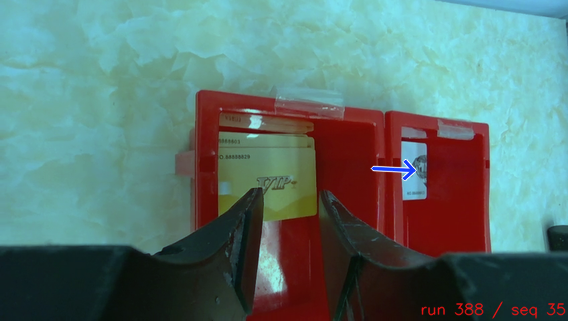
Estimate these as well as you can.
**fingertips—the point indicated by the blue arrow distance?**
17.1 centimeters

